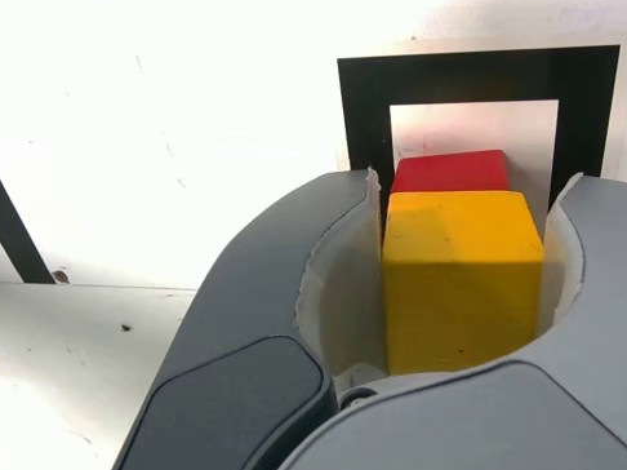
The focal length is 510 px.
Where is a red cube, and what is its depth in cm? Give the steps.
Location: (449, 173)
Endpoints: (396, 172), (507, 170)
Apparent size = √((507 − 396)² + (172 − 170)²) = 111 px
Actual size ≈ 4.0 cm
Depth = focal length × actual size / apparent size = 510 × 4.0 / 111 = 18.4 cm
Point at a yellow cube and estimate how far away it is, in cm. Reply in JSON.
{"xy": [462, 279], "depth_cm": 12.1}
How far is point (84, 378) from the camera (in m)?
0.307
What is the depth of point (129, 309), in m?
0.268
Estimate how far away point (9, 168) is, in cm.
23.1
